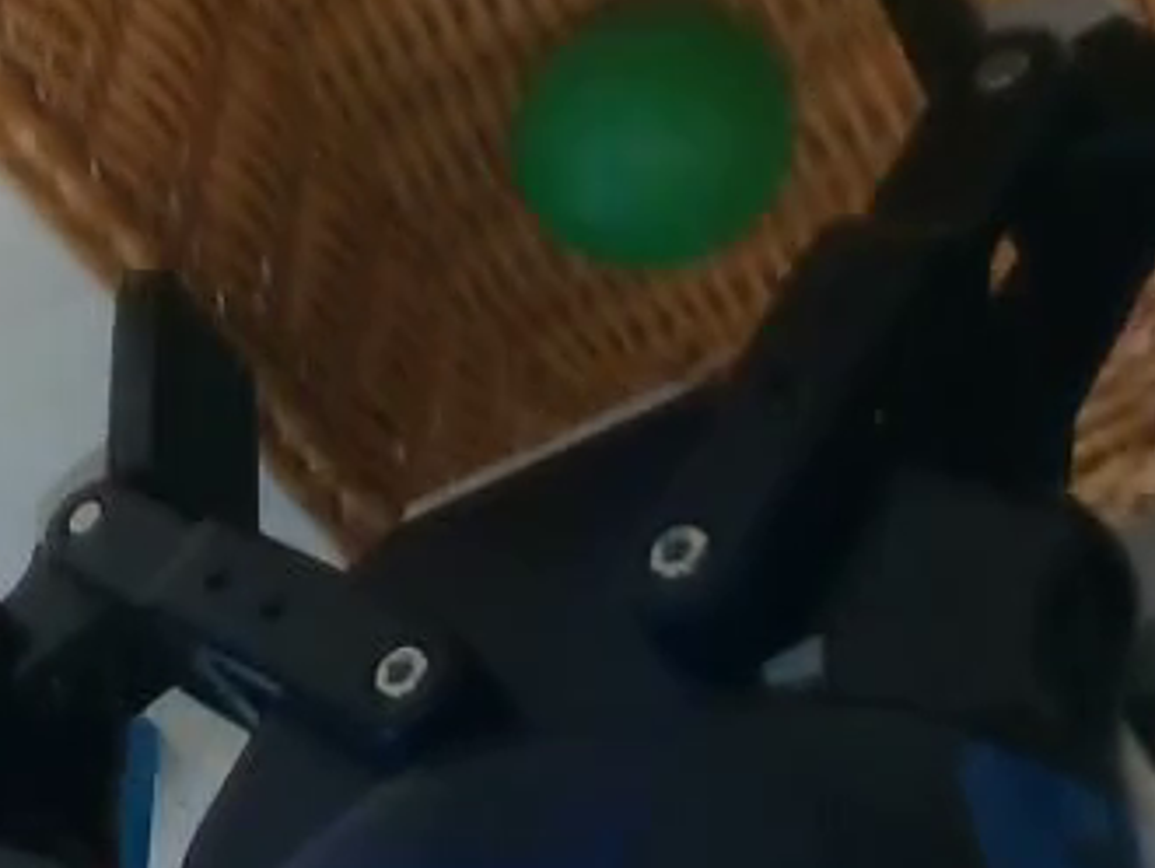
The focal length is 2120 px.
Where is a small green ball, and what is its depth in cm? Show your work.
Position in the image: (652, 138)
Endpoints: (512, 129), (792, 129)
Size in the image = 792 - 512 = 280 px
True size ≈ 4.2 cm
Depth = focal length * true size / size in the image = 2120 * 4.2 / 280 = 31.8 cm
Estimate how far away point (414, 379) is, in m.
0.38
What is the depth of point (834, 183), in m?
0.38
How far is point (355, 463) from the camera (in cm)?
36.4
